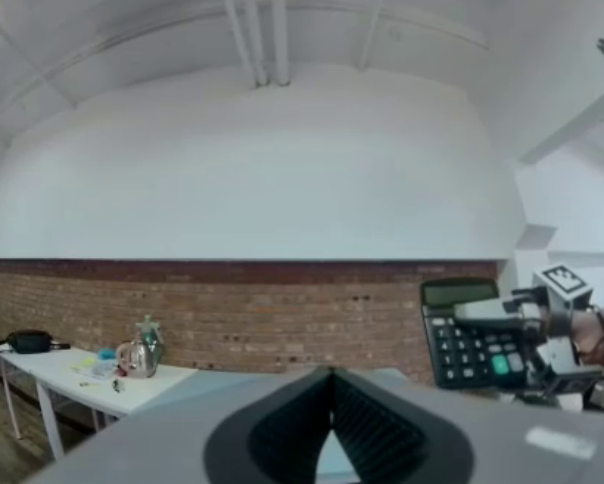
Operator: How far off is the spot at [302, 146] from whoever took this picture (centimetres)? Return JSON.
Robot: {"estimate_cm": 139.5}
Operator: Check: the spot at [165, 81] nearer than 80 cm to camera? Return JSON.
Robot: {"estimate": false}
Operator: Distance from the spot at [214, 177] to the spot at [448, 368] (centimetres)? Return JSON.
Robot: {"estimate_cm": 146.4}
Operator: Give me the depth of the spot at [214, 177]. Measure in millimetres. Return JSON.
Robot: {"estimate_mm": 1355}
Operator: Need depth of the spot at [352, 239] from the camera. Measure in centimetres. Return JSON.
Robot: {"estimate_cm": 123.0}
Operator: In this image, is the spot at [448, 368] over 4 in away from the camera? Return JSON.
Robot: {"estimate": true}
